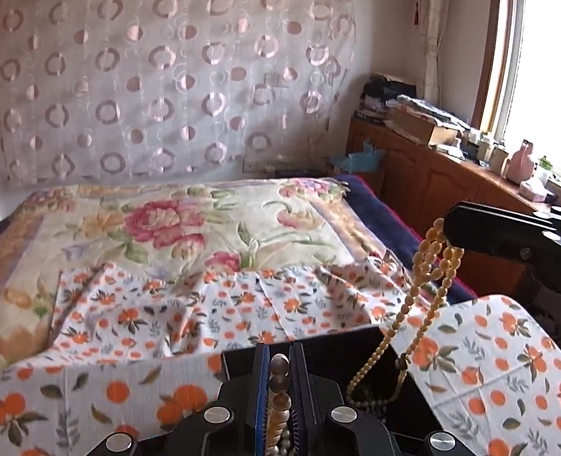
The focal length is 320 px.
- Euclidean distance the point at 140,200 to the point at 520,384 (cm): 120.1
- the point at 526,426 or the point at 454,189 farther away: point at 454,189
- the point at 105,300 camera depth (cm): 63.4
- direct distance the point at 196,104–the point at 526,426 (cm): 198.4
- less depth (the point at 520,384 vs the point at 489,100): point at 520,384
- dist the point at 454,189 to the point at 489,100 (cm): 73.6
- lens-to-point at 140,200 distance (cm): 110.8
